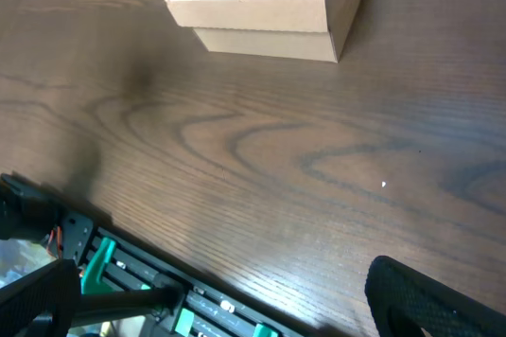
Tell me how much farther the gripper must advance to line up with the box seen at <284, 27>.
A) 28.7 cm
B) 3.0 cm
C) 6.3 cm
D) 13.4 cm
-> A
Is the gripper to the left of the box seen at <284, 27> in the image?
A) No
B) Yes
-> B
